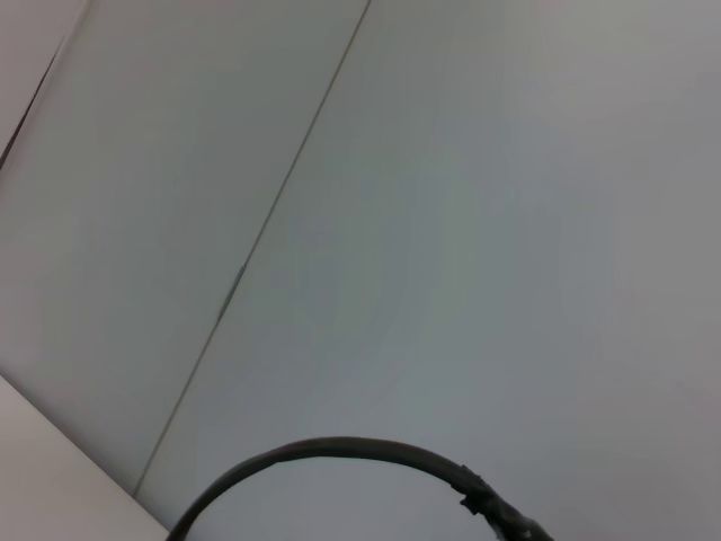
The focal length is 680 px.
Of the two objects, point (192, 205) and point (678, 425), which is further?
point (192, 205)

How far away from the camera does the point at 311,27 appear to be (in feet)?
1.89

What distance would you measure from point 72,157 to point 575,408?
1.803 feet

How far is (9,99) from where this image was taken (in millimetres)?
732

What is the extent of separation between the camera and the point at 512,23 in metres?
0.48

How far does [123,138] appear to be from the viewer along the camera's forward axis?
0.66 metres

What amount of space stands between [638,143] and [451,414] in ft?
0.67

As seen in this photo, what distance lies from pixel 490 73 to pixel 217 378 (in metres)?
0.31

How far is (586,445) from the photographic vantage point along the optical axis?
1.286 feet

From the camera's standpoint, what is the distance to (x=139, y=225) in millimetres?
624

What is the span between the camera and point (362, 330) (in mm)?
481

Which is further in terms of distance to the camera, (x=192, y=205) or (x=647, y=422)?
(x=192, y=205)

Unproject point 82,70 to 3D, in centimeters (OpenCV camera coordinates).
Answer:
(-29.9, -21.2, 72.3)

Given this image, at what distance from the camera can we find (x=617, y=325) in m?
0.40

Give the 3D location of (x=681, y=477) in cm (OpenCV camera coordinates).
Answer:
(16.6, 10.9, 36.6)

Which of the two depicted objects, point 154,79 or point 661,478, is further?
point 154,79

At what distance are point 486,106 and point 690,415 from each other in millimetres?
238

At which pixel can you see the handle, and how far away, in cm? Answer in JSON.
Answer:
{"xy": [327, 451], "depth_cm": 47.2}
